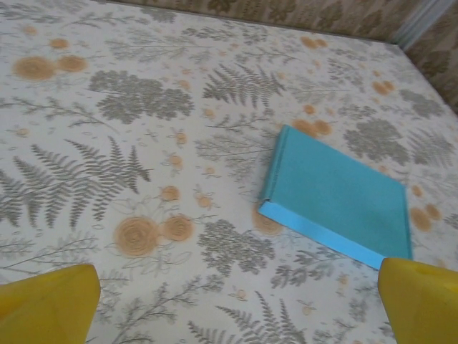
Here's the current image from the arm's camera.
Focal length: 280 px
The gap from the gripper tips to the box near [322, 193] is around 27.0 centimetres.
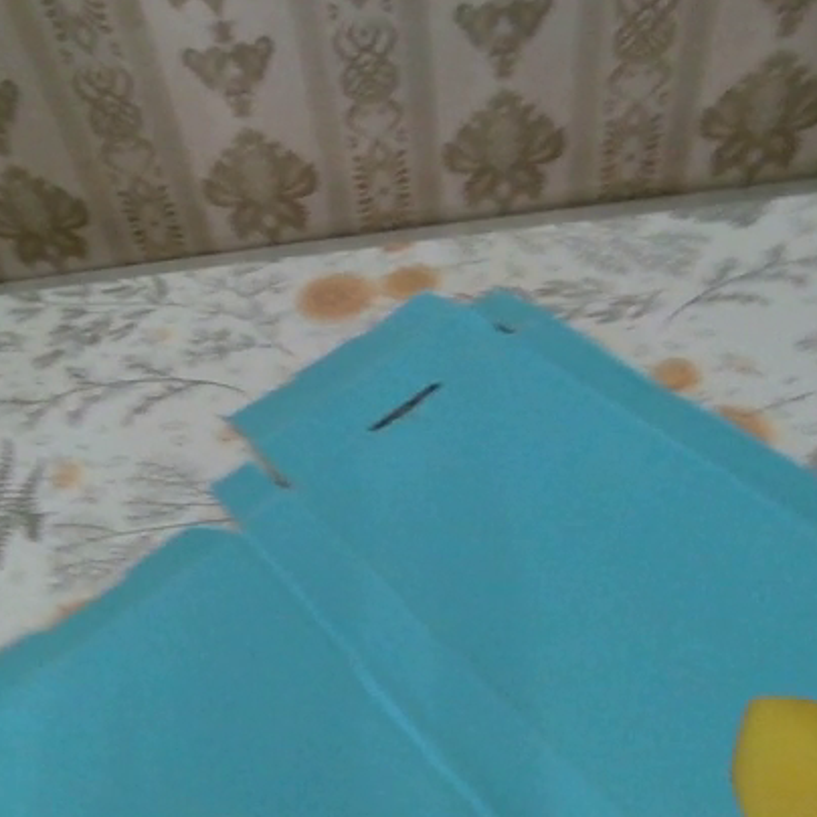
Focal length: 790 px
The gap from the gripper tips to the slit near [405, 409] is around 27.5 centimetres.
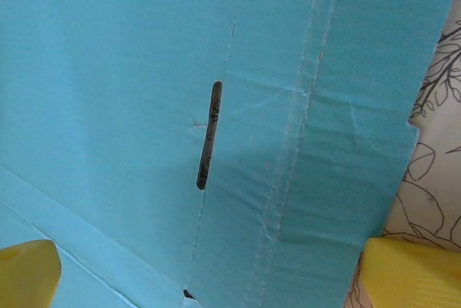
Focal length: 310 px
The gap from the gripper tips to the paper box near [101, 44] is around 10.6 centimetres.
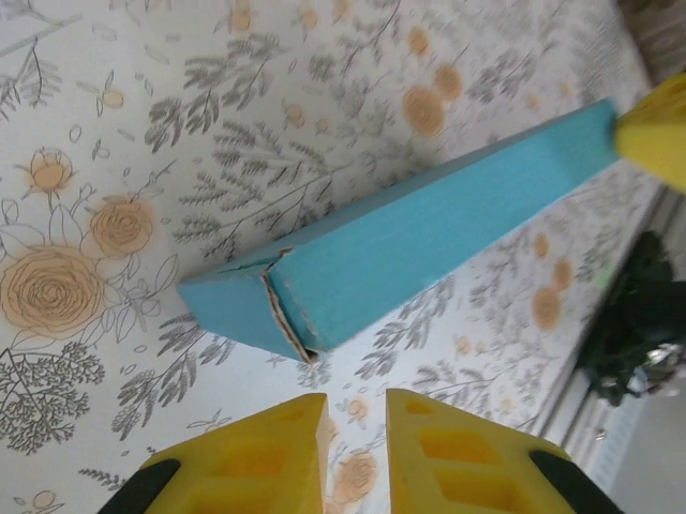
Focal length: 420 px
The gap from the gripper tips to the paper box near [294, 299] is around 3.1 centimetres.
